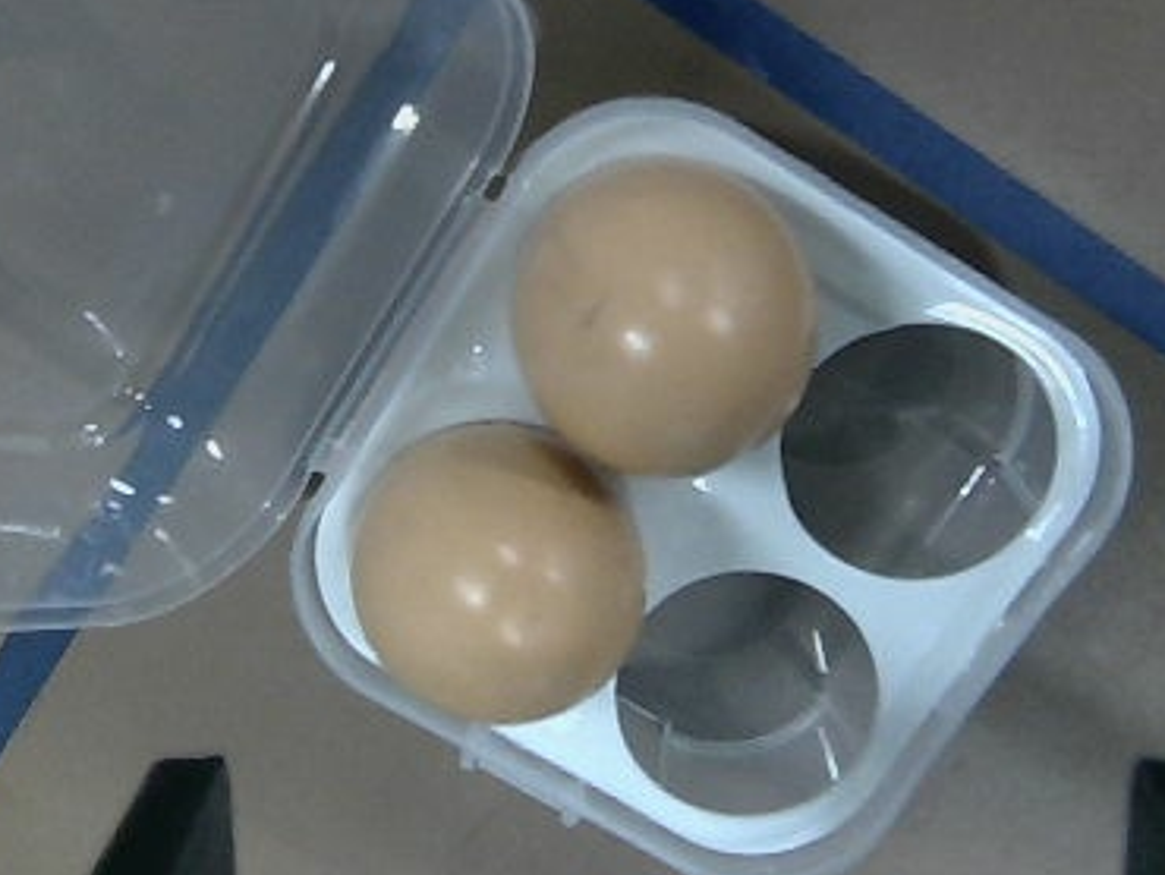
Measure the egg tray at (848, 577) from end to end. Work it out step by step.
Physical span ≈ 10.3 cm
Opposite edges: (529, 792), (887, 217)
Span in the image = √((887 − 529)² + (792 − 217)²) = 677 px
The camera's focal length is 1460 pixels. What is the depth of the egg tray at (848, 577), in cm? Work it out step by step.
Depth = focal length × physical span / span in the image = 1460 × 10.3 / 677 = 22.2 cm
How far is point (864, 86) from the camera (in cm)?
23.4
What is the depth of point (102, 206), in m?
0.236
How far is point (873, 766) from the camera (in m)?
0.224
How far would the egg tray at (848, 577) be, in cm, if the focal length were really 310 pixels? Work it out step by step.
Depth = focal length × physical span / span in the image = 310 × 10.3 / 677 = 4.7 cm
